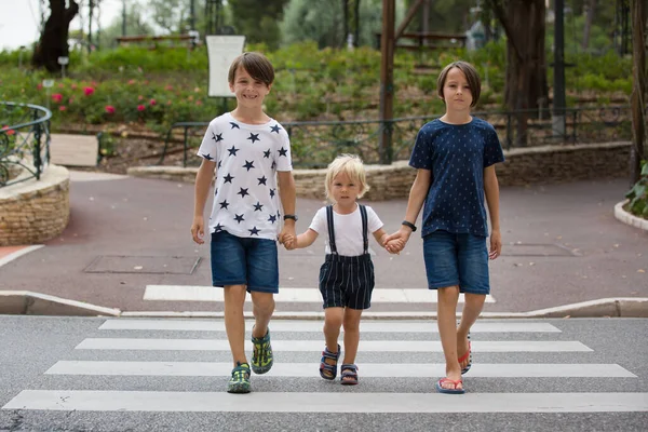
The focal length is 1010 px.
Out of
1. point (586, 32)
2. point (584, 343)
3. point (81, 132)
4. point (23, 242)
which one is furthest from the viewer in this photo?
point (586, 32)

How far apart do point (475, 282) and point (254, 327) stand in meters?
1.32

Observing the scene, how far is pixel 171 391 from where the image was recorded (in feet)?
19.3

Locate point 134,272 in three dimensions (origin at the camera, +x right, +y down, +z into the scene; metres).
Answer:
(-1.94, 0.58, 10.40)

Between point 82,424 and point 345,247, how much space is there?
1720 mm

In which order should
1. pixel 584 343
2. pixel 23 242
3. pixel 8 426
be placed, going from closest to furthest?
pixel 8 426 → pixel 584 343 → pixel 23 242

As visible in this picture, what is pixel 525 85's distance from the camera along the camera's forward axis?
24547 millimetres

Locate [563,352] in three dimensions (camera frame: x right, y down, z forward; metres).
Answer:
(1.70, 0.97, 7.21)

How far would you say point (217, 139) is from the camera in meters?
5.69

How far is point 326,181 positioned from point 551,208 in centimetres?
1207

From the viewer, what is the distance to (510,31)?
2402cm

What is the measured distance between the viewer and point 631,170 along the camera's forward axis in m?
16.8

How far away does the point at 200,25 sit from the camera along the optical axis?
6147 centimetres

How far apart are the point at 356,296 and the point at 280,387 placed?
739 mm

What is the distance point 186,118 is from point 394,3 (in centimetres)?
610

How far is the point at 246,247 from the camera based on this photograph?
5734 millimetres

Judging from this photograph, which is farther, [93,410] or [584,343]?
[584,343]

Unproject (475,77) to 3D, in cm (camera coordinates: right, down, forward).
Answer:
(87, -79, 579)

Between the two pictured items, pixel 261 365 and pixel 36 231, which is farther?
pixel 36 231

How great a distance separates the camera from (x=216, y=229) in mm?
5684

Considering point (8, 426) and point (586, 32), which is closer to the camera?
point (8, 426)

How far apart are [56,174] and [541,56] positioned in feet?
56.3

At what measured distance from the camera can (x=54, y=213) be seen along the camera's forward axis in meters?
12.4
